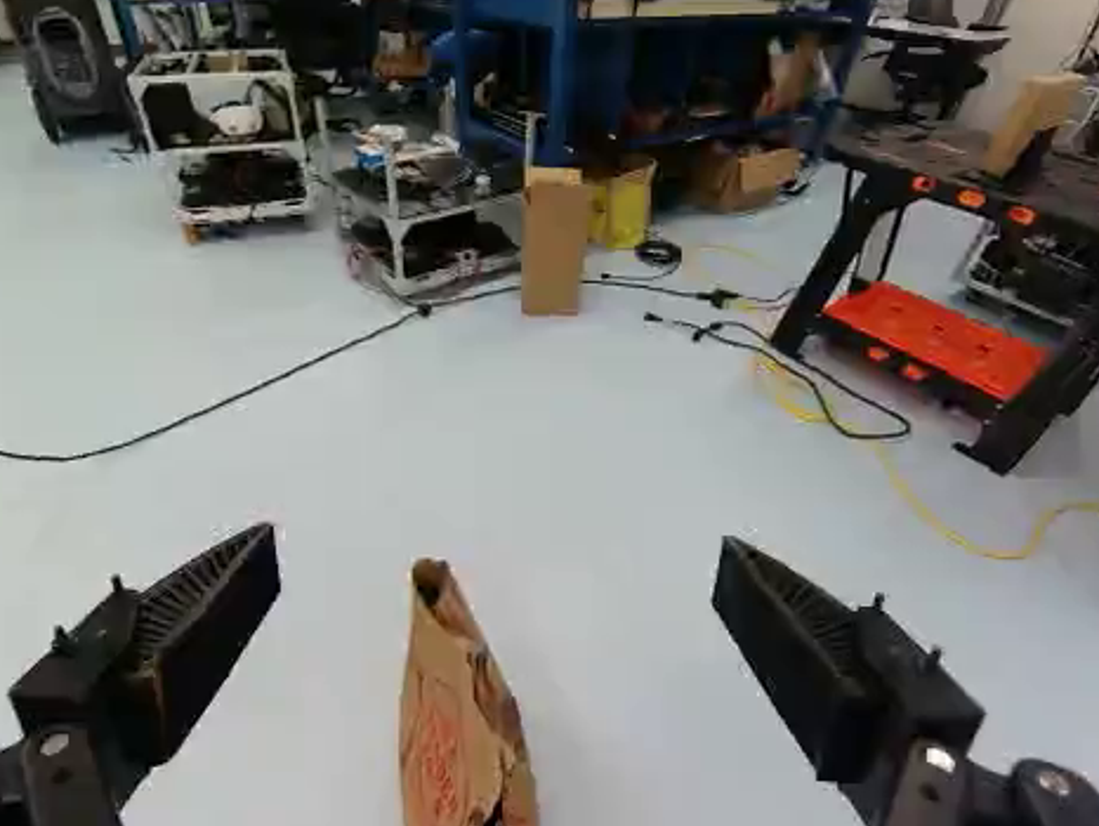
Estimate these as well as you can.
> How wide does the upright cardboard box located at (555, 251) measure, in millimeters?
It measures about 210 mm.
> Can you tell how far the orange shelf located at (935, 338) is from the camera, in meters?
Somewhere near 1.606 m.
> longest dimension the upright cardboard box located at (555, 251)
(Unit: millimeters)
Around 457 mm, longest side.
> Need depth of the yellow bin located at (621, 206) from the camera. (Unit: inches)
It's about 88.6 in away.
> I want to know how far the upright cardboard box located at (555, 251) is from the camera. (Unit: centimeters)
Maybe 182.0 cm.
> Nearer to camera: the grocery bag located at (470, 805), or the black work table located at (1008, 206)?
The grocery bag is nearer.
